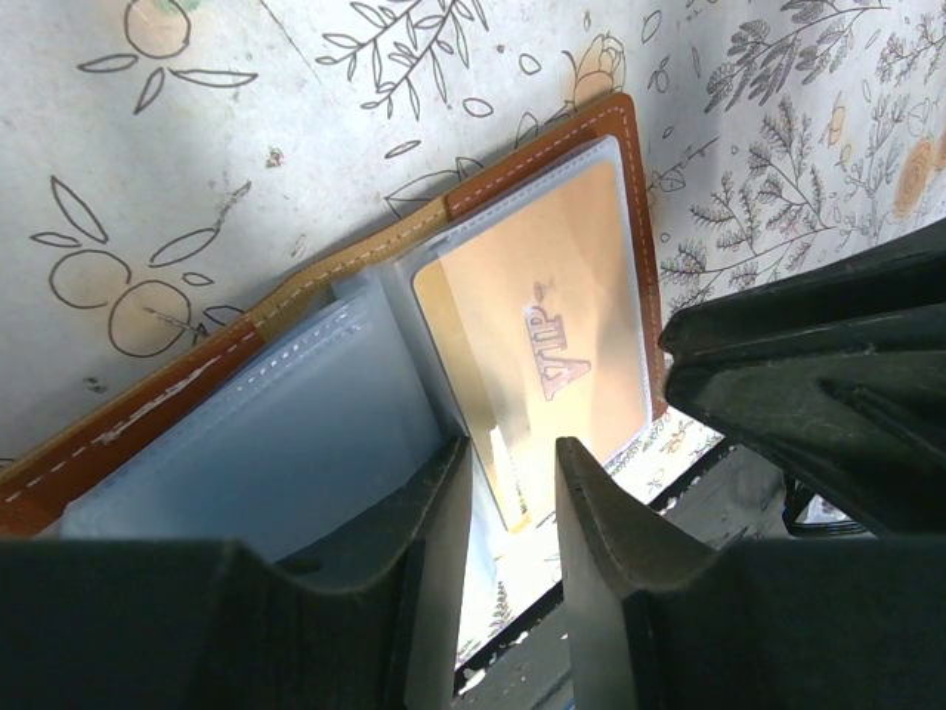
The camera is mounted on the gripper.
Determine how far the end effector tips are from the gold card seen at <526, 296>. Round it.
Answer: 3 cm.
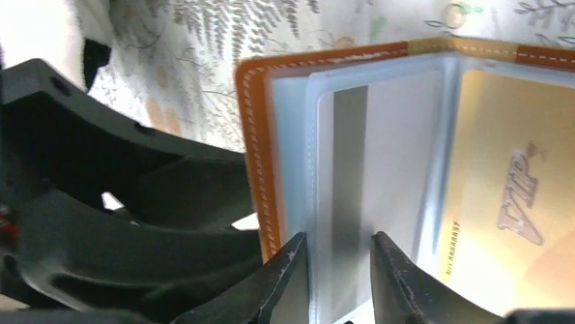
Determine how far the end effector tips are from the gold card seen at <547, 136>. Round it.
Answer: 8 cm.
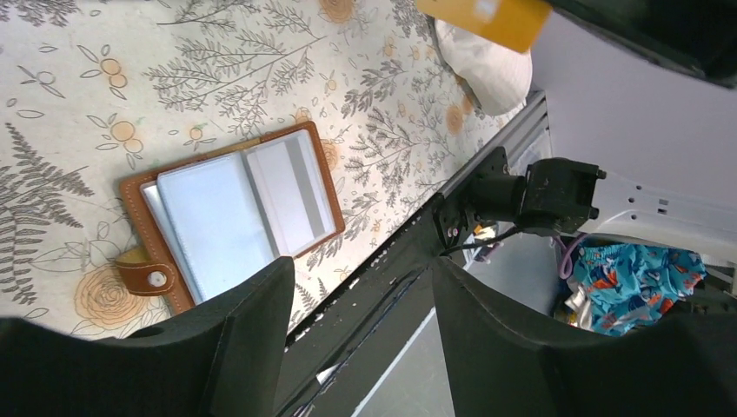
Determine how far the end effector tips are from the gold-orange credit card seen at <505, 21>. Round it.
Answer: 10 cm.
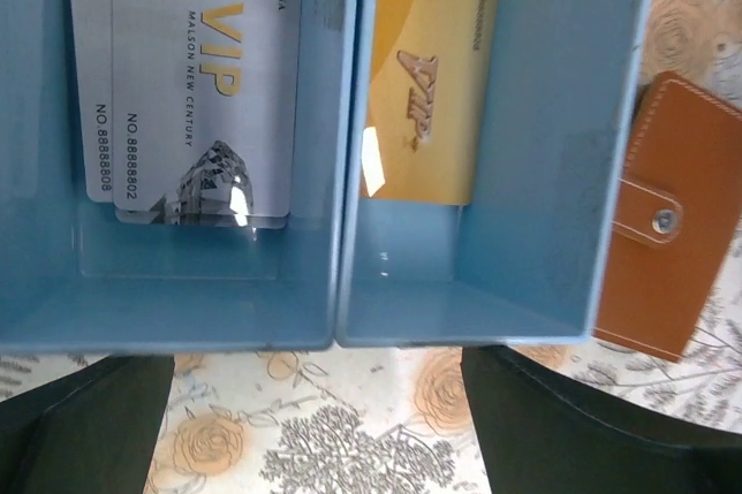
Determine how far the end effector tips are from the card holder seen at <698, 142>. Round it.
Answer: 17 cm.
